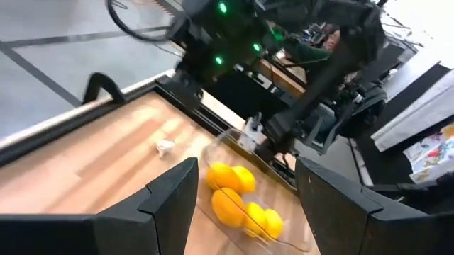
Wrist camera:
the orange fruit near column 228, row 205 width (real): 5.9 cm
the orange fruit near column 228, row 205 z-depth: 43.7 cm
